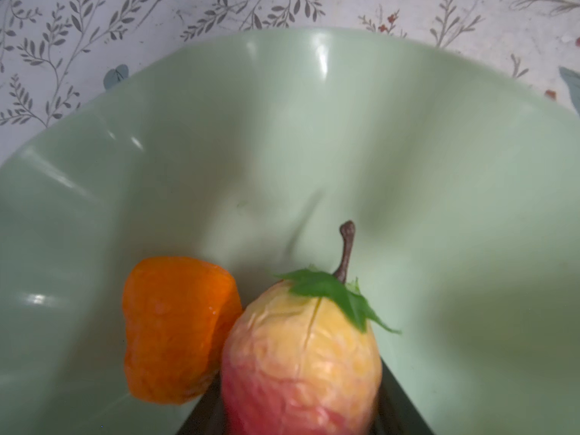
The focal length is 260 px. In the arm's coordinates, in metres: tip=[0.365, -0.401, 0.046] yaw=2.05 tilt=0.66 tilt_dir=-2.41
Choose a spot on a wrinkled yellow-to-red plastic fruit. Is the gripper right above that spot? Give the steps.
Wrinkled yellow-to-red plastic fruit: at (299, 359)
Where the gripper would land: (299, 368)
Offset right in the picture ≈ 0.006 m
Offset up in the picture ≈ 0.012 m
Picture right, in the arm's axes = (cos(yaw), sin(yaw)) = (cos(2.05), sin(2.05)) = (-0.461, 0.887)
Picture up, in the arm's axes = (-sin(yaw), cos(yaw)) = (-0.887, -0.461)
Move = offset right · picture right + offset up · picture up = 0.006 · (-0.461, 0.887) + 0.012 · (-0.887, -0.461) = (-0.013, 0.000) m
Target = tip + move = (0.365, -0.401) + (-0.013, 0.000) = (0.352, -0.401) m
Length of the move = √((-0.013)² + 0.000²) = 0.013 m
Lined up (within 0.02 m)? 0.013 < 0.02, so yes
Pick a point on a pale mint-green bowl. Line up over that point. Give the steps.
Pale mint-green bowl: at (449, 151)
Where the gripper would land: (299, 368)
Offset right in the picture ≈ 0.048 m
Offset up in the picture ≈ 0.064 m
Picture right, in the arm's axes = (cos(yaw), sin(yaw)) = (cos(2.05), sin(2.05)) = (-0.461, 0.887)
Picture up, in the arm's axes = (-sin(yaw), cos(yaw)) = (-0.887, -0.461)
Move = offset right · picture right + offset up · picture up = 0.048 · (-0.461, 0.887) + 0.064 · (-0.887, -0.461) = (-0.079, 0.013) m
Target = tip + move = (0.365, -0.401) + (-0.079, 0.013) = (0.286, -0.388) m
Length of the move = √((-0.079)² + 0.013²) = 0.080 m
Lined up to begin with (within 0.02 m)? 0.080 ≥ 0.02, so no
